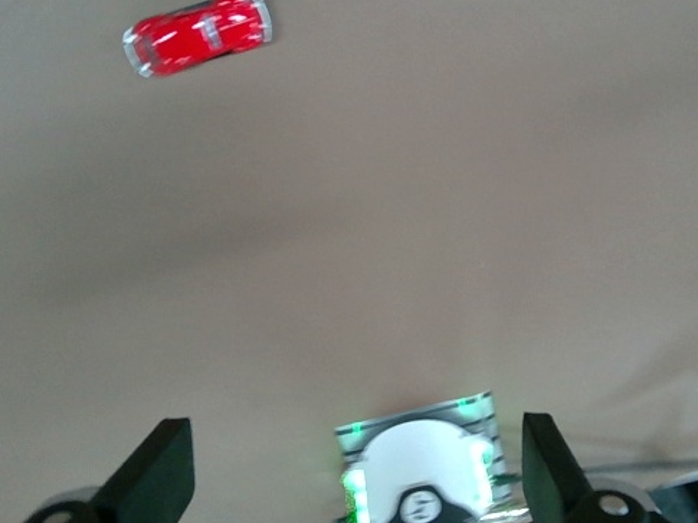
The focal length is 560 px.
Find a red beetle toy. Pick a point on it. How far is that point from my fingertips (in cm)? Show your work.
Where the fingertips would meet: pixel (360, 426), depth: about 16.4 cm
Red beetle toy: pixel (166, 43), depth: about 44.9 cm
Ahead = object depth - fingertip depth = 44.9 - 16.4 = 28.5 cm
Right of the fingertips: about -17.6 cm
Down from the fingertips: about -20.1 cm
Straight-line distance = sqrt(ahead^2 + right^2 + down^2) = sqrt(28.5^2 + (-17.6)^2 + (-20.1)^2) = 39.1 cm
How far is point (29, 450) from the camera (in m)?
0.64
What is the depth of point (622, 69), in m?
0.52
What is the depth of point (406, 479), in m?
0.63
